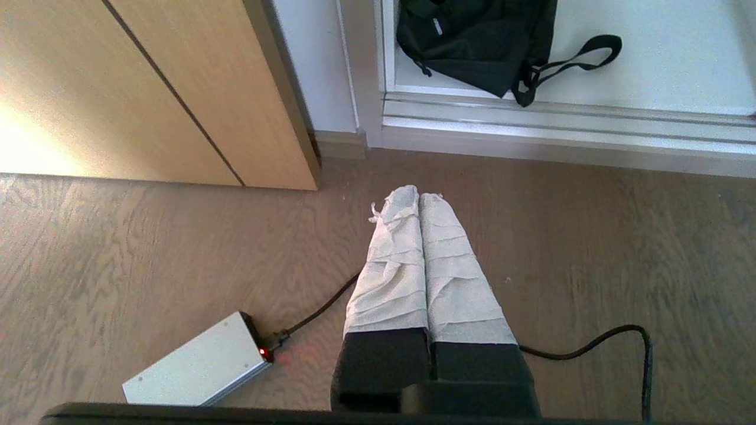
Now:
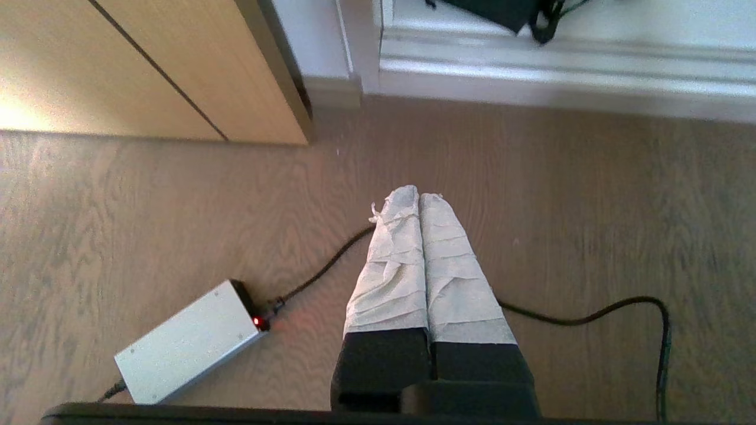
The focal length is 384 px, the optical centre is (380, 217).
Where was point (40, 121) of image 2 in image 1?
[76, 166]
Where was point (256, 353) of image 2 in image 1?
[260, 385]
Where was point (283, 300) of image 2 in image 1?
[289, 332]
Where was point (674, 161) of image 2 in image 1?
[649, 208]
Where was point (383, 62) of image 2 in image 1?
[385, 120]
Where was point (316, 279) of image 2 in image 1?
[320, 313]
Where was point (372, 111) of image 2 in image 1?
[375, 162]
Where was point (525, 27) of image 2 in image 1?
[509, 92]
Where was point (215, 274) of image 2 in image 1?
[224, 308]
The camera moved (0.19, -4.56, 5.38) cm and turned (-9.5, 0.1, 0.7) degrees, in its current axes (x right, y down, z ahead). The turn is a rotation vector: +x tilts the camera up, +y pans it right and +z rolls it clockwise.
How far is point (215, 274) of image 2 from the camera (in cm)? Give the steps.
In image 1: (224, 308)
Lens distortion: small
With the camera's turn undone = (224, 308) rotated by (9.5, -0.1, -0.7) degrees = (228, 245)
Parallax in y = 245 − 274 = -29 px
Pixels from centre = 245 − 217 = 28 px
Depth = (focal length × move down − pixels from centre × move ahead) / parallax = (384 × (-4.56) − 28 × 5.38) / (-29) = (-1751.04 − 150.64) / (-29) = -1901.68 / (-29) = 65.6 cm
